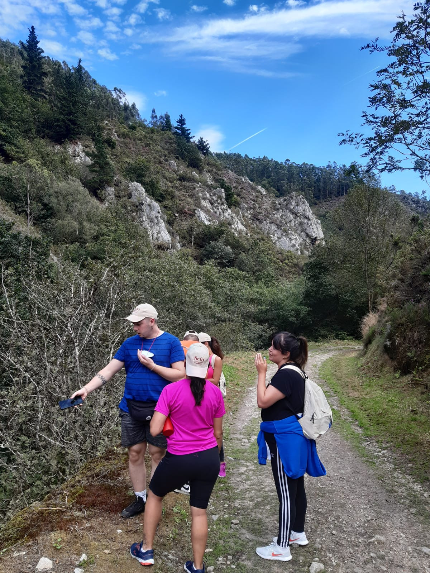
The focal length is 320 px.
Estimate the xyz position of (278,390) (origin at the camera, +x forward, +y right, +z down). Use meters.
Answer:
(2.65, 0.52, 0.85)

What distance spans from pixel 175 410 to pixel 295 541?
1.82 meters

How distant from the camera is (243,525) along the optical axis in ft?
10.9

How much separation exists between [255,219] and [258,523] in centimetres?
7549

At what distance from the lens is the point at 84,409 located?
434cm

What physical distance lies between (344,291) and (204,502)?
26.8 metres

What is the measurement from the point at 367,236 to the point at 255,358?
2411 cm

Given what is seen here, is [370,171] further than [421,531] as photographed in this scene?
Yes

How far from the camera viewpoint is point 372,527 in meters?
3.21

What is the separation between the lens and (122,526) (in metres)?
2.88

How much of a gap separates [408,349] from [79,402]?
8808 mm

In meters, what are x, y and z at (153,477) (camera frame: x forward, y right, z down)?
(2.31, -0.44, 1.37)

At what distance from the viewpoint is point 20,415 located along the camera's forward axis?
4.03 metres

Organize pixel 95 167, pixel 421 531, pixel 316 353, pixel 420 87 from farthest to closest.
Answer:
pixel 95 167 → pixel 316 353 → pixel 420 87 → pixel 421 531

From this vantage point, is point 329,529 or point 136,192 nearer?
point 329,529

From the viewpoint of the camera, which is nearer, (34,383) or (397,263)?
(34,383)

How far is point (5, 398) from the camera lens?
406 centimetres

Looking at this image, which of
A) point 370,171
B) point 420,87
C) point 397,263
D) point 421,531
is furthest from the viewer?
point 397,263

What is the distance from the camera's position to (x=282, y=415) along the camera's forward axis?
105 inches

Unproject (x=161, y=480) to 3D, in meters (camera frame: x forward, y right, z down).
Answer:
(2.24, -0.37, 1.35)

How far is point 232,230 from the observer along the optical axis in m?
59.4

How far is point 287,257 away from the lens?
62.7m

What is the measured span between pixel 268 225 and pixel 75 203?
52329 millimetres
